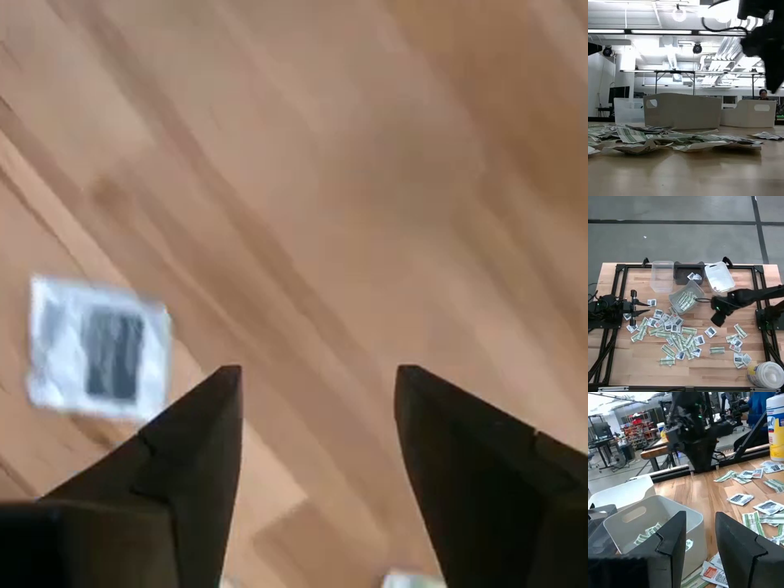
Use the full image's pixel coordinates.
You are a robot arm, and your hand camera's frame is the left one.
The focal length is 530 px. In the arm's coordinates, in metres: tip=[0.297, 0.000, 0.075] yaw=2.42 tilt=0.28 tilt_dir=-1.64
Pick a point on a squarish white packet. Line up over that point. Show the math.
Squarish white packet: at (98, 347)
Where the gripper would land: (344, 313)
Gap right in the image ≈ -0.095 m
Gap up in the image ≈ -0.015 m
Image right, in the arm's axes = (cos(yaw), sin(yaw)) = (cos(2.42), sin(2.42)) = (-0.751, 0.661)
Image up, in the arm's axes = (-sin(yaw), cos(yaw)) = (-0.661, -0.751)
Move = gap right × image right + gap up × image up = -0.095 × (-0.751, 0.661) + (-0.015) × (-0.661, -0.751) = (0.081, -0.052) m
Target = tip + move = (0.297, 0.000) + (0.081, -0.052) = (0.378, -0.052) m
Length of the move = √(0.081² + (-0.052)²) = 0.096 m
Lined up to begin with (within 0.02 m)? 0.096 ≥ 0.02, so no
